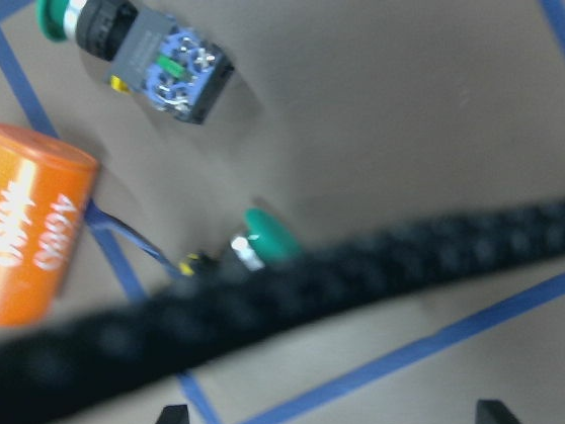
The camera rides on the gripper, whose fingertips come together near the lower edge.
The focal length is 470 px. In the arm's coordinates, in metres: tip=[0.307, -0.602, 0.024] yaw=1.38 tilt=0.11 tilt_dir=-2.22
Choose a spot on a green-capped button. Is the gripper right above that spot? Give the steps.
Green-capped button: at (272, 242)
Going straight down, the gripper lands at: (332, 363)
Offset right in the image ≈ -0.025 m
Offset up in the image ≈ 0.055 m
Image right, in the arm's axes = (cos(yaw), sin(yaw)) = (cos(1.38), sin(1.38)) = (0.190, 0.982)
Image up, in the arm's axes = (-sin(yaw), cos(yaw)) = (-0.982, 0.190)
Move = offset right × image right + offset up × image up = -0.025 × (0.190, 0.982) + 0.055 × (-0.982, 0.190) = (-0.059, -0.014) m
Target = tip + move = (0.307, -0.602) + (-0.059, -0.014) = (0.248, -0.616) m
Length of the move = √((-0.059)² + (-0.014)²) = 0.061 m
Lined up (within 0.02 m)? 0.061 ≥ 0.02, so no
